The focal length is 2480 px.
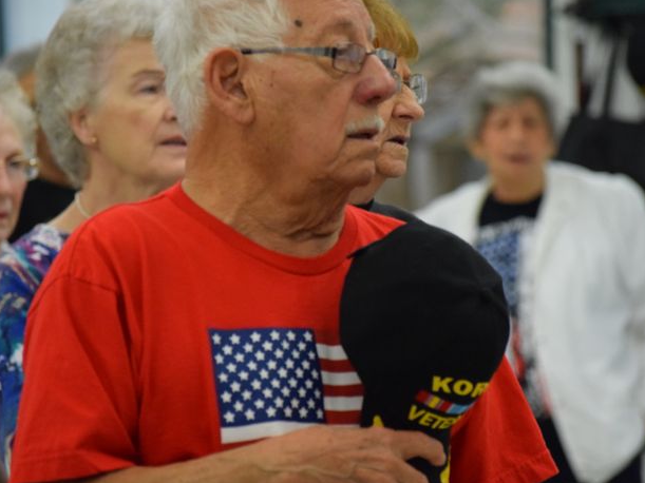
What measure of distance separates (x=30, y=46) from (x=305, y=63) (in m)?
4.22

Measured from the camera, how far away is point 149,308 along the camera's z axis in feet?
10.0

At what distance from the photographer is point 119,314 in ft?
10.0

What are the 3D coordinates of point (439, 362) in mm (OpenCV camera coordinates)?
(142, 146, 2991)

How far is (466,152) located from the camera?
1200 centimetres

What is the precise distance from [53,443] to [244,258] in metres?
0.38

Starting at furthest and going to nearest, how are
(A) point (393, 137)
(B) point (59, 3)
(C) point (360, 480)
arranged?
1. (B) point (59, 3)
2. (A) point (393, 137)
3. (C) point (360, 480)

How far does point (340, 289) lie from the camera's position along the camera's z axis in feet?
10.6

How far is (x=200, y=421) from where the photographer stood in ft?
9.98

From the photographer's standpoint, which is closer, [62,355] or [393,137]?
[62,355]

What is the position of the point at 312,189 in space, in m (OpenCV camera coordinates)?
(-0.01, -0.07, 3.19)

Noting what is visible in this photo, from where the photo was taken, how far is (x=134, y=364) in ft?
9.99

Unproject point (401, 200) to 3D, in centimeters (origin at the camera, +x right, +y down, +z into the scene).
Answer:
(38, -20, 1195)

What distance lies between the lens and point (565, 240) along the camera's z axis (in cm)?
867

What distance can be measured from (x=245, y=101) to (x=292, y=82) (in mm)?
79

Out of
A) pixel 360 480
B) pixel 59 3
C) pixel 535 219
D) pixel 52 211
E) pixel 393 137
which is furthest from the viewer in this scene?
pixel 59 3

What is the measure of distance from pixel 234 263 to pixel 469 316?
0.33m

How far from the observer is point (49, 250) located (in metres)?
4.30

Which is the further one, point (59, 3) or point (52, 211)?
point (59, 3)

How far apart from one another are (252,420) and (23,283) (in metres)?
1.18

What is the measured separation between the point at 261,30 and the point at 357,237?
39 cm

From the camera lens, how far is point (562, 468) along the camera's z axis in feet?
28.0
